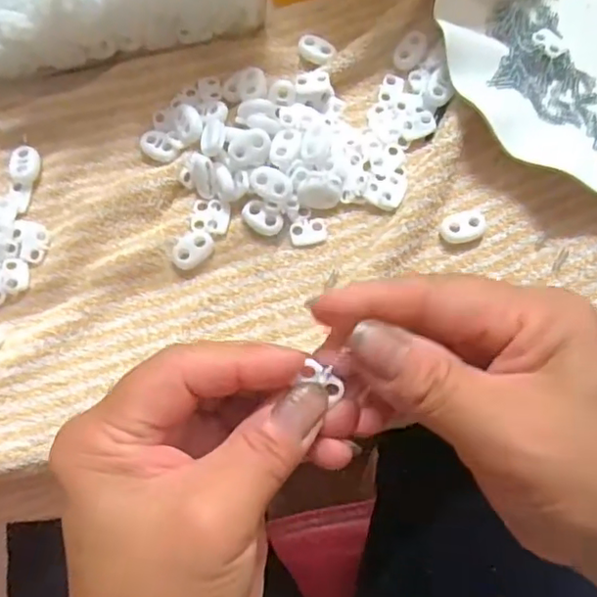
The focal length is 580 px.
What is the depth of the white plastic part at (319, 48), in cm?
32.4
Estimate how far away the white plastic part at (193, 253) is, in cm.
29.8
